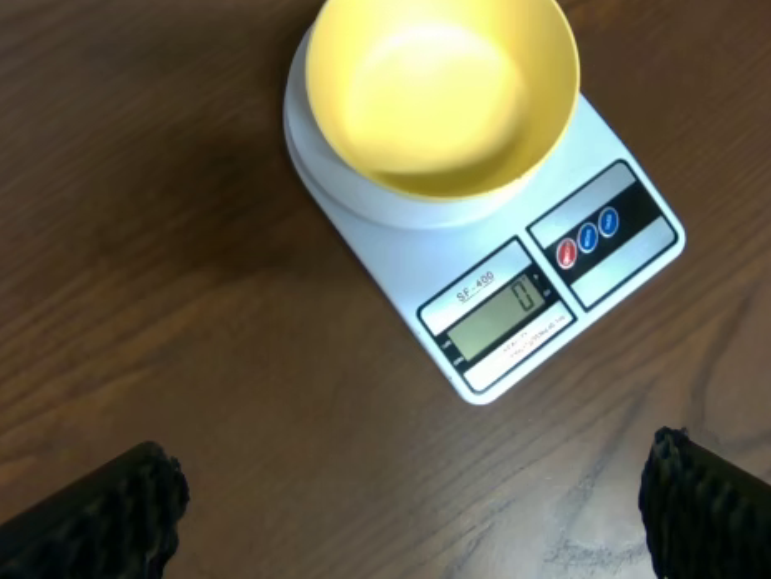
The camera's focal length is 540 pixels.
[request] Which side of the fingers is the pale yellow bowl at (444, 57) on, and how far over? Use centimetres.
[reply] 1.7 centimetres right
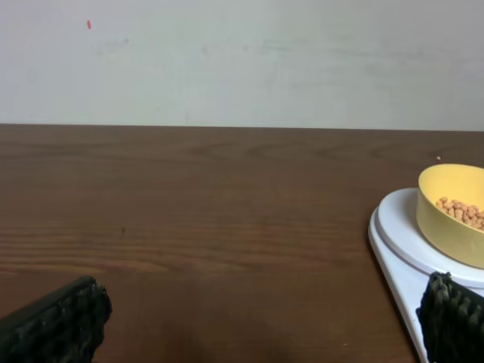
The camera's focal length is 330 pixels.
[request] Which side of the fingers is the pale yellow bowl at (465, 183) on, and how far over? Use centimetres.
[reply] 21.1 centimetres right
